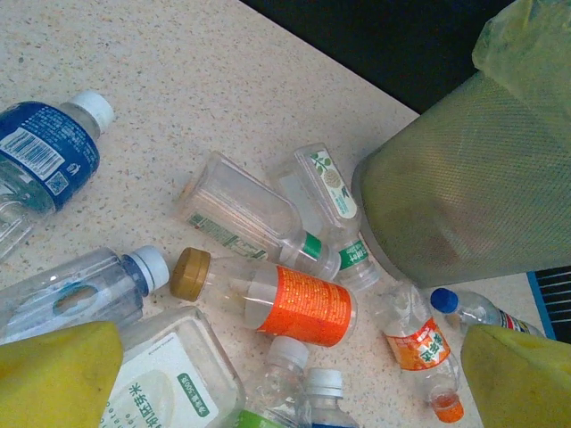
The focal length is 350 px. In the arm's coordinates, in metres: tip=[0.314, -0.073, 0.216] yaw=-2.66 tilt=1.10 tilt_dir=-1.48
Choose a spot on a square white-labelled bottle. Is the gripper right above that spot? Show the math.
Square white-labelled bottle: pixel (169, 379)
Going straight down, the gripper lands at: (135, 371)
Error right in the picture ~ 0.021 m
Error up in the picture ~ -0.003 m
Picture right, in the arm's axes = (cos(yaw), sin(yaw)) = (cos(-2.66), sin(-2.66)) = (-0.886, -0.463)
Picture up, in the arm's axes = (-sin(yaw), cos(yaw)) = (0.463, -0.886)
Move = error right * picture right + error up * picture up = 0.021 * (-0.886, -0.463) + (-0.003) * (0.463, -0.886) = (-0.020, -0.007) m
New position = tip + move = (0.314, -0.073) + (-0.020, -0.007) = (0.294, -0.080) m
Distance to move = sqrt((-0.020)**2 + (-0.007)**2) = 0.021 m
Lined up (within 0.02 m)? 0.021 >= 0.02, so no
